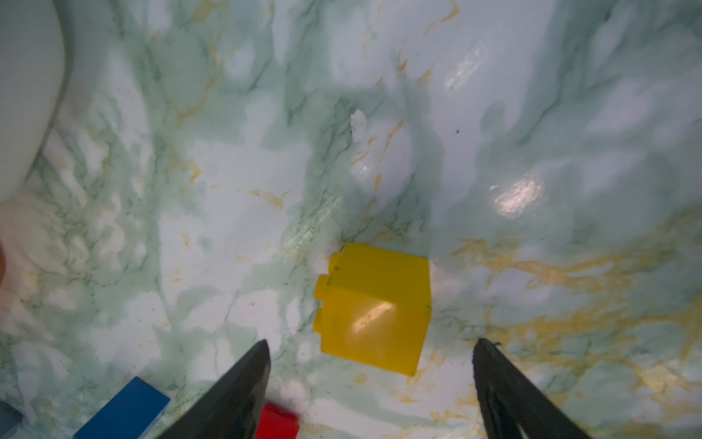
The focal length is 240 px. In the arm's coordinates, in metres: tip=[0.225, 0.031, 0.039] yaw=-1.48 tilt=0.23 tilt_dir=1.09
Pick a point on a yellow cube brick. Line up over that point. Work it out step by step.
Yellow cube brick: pixel (374, 314)
Where the gripper would land: (367, 354)
Gap right in the picture ≈ 0.003 m
Gap up in the picture ≈ 0.019 m
Picture right, in the arm's axes = (cos(yaw), sin(yaw)) = (cos(-1.48), sin(-1.48)) = (0.091, -0.996)
Picture up, in the arm's axes = (-sin(yaw), cos(yaw)) = (0.996, 0.091)
Move = gap right × picture right + gap up × picture up = 0.003 × (0.091, -0.996) + 0.019 × (0.996, 0.091) = (0.019, -0.001) m
Target = tip + move = (0.225, 0.031) + (0.019, -0.001) = (0.244, 0.030) m
Length of the move = √(0.019² + (-0.001)²) = 0.019 m
Lined up to begin with (within 0.02 m)? 0.019 < 0.02, so yes
